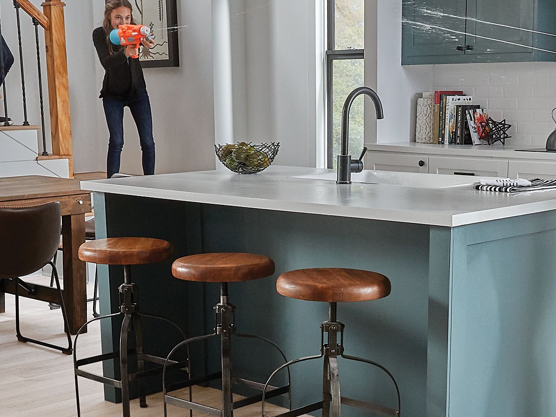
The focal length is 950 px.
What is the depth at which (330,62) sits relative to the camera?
602 centimetres

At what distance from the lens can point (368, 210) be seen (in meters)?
2.35

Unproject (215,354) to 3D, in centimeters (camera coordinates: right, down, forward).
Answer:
(-22, 52, 339)

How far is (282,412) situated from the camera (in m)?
3.19

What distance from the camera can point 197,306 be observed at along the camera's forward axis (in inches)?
135

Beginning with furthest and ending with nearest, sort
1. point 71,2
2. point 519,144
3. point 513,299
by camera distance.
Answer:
point 71,2 → point 519,144 → point 513,299

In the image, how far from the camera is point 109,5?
225 inches

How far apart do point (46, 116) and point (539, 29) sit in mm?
4337

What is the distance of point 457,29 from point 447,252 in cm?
283

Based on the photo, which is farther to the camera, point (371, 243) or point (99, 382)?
point (99, 382)

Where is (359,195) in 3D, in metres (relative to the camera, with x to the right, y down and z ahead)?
(0.23, -0.04, 2.68)

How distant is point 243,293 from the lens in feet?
10.7

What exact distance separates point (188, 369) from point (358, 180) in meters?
0.89

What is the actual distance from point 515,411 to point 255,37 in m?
4.32

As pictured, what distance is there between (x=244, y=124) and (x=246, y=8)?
2.63 feet

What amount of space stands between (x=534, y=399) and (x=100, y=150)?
5.67m

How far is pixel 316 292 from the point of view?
2.35 metres

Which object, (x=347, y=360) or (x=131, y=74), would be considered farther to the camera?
(x=131, y=74)

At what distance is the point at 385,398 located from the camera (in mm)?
2863

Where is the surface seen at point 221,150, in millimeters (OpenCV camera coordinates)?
(-203, -208, 3435)

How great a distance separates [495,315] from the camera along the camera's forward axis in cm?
249

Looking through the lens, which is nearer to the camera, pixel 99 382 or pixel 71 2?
pixel 99 382

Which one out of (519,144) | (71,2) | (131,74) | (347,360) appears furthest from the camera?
(71,2)
